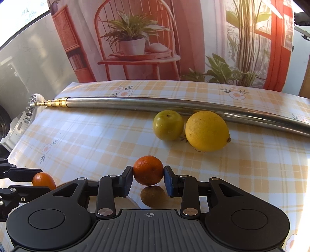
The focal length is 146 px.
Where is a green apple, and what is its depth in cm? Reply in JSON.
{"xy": [168, 125], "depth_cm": 20.2}
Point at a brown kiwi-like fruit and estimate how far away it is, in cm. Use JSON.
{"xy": [152, 195], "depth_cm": 15.6}
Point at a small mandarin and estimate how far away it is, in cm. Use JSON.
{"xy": [148, 170], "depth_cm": 12.2}
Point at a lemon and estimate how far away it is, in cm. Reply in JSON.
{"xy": [206, 130], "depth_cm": 17.2}
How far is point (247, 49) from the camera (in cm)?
39.2
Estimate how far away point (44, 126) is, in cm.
34.5
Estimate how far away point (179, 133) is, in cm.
20.8
